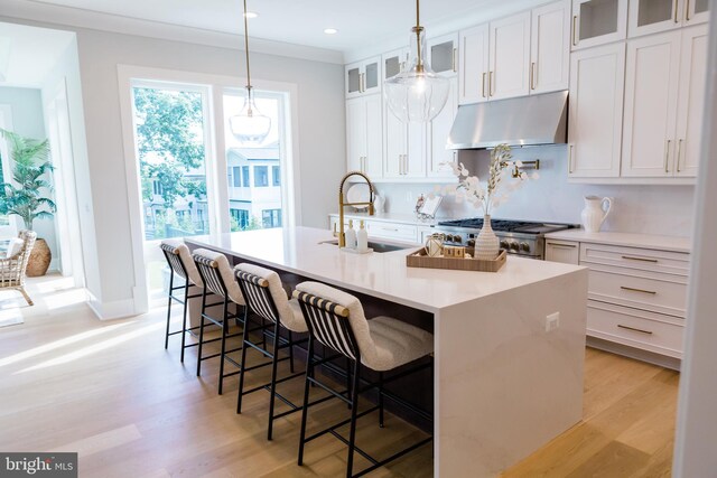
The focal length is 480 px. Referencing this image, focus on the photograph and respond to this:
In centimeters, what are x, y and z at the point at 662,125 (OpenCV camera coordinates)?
(214, -80, 334)

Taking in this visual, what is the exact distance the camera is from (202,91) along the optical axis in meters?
5.15

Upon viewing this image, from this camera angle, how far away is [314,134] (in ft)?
19.4

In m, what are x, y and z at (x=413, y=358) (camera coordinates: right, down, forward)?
(0.25, 0.54, 2.15)

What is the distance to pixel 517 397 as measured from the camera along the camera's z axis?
7.25ft

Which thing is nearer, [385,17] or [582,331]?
[582,331]

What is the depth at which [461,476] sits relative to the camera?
2031 mm

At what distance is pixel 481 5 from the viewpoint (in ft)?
13.8

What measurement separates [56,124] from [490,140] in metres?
5.66

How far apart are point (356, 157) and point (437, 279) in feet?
13.1

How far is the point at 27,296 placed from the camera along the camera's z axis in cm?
536

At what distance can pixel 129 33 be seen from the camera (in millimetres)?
4531

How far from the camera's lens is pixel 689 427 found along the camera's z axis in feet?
1.64

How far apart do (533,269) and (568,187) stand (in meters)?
2.09

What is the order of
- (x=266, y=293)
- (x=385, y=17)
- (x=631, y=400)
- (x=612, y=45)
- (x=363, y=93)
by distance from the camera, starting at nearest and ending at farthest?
(x=266, y=293), (x=631, y=400), (x=612, y=45), (x=385, y=17), (x=363, y=93)

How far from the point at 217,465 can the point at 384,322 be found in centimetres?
108

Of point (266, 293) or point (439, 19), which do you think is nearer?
point (266, 293)

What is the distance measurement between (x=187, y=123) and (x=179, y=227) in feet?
3.73

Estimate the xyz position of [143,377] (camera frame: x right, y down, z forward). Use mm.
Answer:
(-1508, 976, 3342)

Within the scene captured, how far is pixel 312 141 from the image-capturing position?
5914mm

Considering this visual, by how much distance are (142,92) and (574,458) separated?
4.86 m

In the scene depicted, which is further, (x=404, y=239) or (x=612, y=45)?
(x=404, y=239)

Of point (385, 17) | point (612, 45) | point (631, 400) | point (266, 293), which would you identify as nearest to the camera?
point (266, 293)
